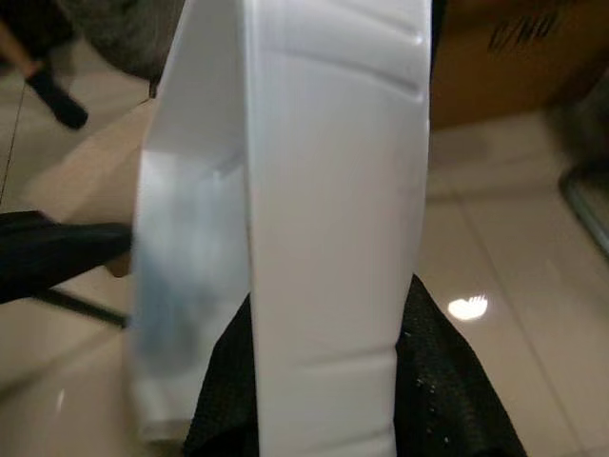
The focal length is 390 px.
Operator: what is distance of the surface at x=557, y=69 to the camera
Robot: 85.8 cm.
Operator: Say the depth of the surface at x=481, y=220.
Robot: Roughly 86.2 cm from the viewpoint.
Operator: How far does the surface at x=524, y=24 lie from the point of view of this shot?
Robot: The depth is 73.6 cm.
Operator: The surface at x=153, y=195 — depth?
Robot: The depth is 17.9 cm.
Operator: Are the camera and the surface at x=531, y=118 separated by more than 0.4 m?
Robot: Yes.
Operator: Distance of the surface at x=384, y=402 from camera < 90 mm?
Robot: Yes.
